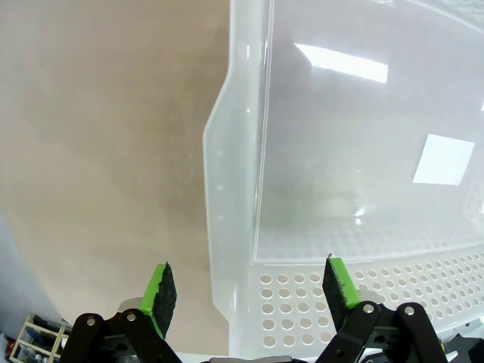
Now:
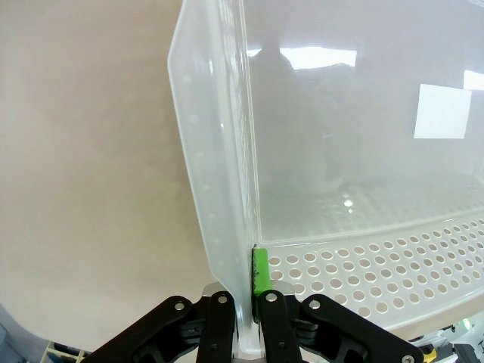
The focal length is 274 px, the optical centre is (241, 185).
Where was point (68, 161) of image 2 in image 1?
[369, 113]
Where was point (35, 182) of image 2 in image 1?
[295, 128]
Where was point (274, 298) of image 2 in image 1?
on the gripper
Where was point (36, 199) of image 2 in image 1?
[278, 152]
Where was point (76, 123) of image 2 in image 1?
[403, 75]
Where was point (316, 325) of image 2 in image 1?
on the gripper
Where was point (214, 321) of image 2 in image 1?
on the gripper
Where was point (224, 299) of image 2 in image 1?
on the gripper
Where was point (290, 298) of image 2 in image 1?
on the gripper
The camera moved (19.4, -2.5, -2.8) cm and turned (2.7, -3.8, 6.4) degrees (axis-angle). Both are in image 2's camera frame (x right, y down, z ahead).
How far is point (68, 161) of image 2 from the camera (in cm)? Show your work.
In image 1: (369, 113)
Lens distortion: too large to triangulate
Depth: about 16.1 cm
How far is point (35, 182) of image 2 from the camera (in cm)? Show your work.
In image 1: (295, 128)
Lens distortion: too large to triangulate
Depth: about 16.9 cm
